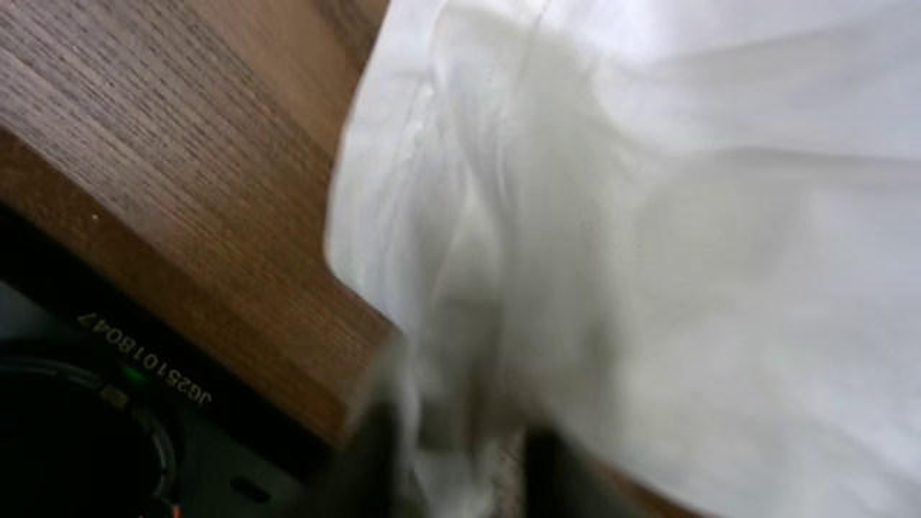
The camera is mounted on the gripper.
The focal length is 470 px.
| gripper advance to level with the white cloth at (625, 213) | 8 cm |
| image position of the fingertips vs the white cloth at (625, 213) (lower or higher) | lower |
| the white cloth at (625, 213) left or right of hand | right |
